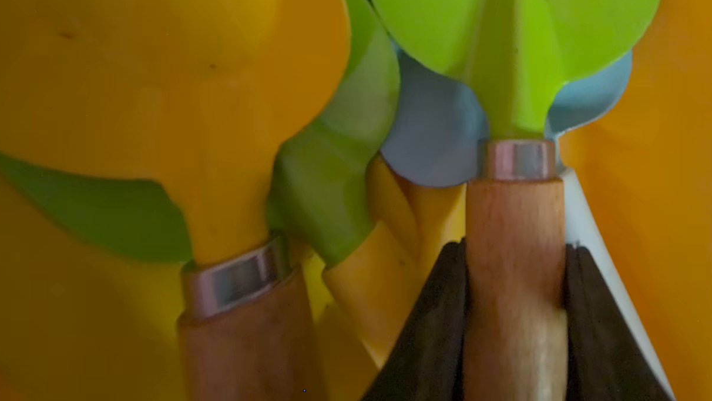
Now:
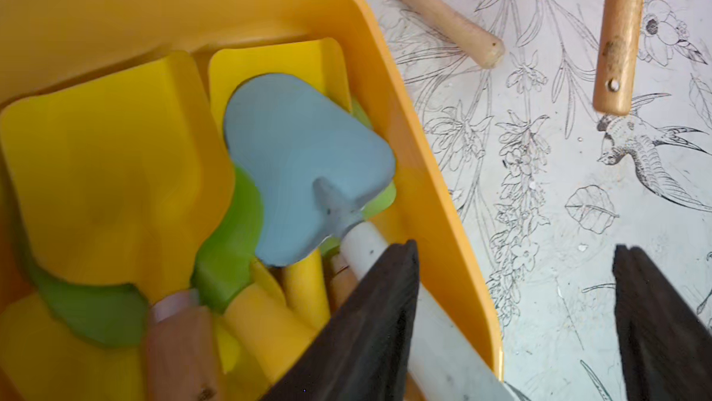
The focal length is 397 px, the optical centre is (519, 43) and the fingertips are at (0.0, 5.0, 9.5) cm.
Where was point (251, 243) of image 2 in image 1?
[372, 123]
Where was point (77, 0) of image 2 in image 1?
out of view
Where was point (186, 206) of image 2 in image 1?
[250, 51]
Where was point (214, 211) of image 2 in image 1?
[312, 91]
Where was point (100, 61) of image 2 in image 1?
out of view
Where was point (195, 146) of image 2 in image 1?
out of view
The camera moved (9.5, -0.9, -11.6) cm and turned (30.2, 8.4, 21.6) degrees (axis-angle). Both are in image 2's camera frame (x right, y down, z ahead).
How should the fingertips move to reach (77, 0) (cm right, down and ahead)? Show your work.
Same point in image 1: out of view, so can't triangulate
Depth by eye ≈ 16.6 cm
Right of the camera = (x - centre x) * depth / focal length = (77 - 519) * 16.6 / 397 = -18.5 cm
Down from the camera = (y - centre y) * depth / focal length = (0 - 43) * 16.6 / 397 = -1.8 cm
Offset = (right, down, depth) - fingertips = (-18.5, -1.8, 16.6) - (0.0, 5.0, 9.5) = (-18.5, -6.8, 7.1) cm
Between the fingers? no
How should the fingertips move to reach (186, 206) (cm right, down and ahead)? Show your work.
Same point in image 1: (250, 51)
Lens distortion: small
Corrected for the turn = (250, 51) rotated by (-30.2, -8.4, -21.6) degrees = (141, 471)
Parallax in y = 471 - 206 = 265 px
Pixels from centre = 471 - 43 = 428 px
Depth = (focal length * move down - pixels from centre * move ahead) / parallax = (397 * (-0.9) - 428 * (-11.6)) / 265 = (-357.3 - (-4964.8)) / 265 = 4607.5 / 265 = 17.4 cm
Right of the camera ≈ -14.6 cm
Down from the camera ≈ 6.7 cm
Offset = (right, down, depth) - fingertips = (-14.6, 6.7, 17.4) - (0.0, 5.0, 9.5) = (-14.6, 1.7, 7.9) cm
Between the fingers? no
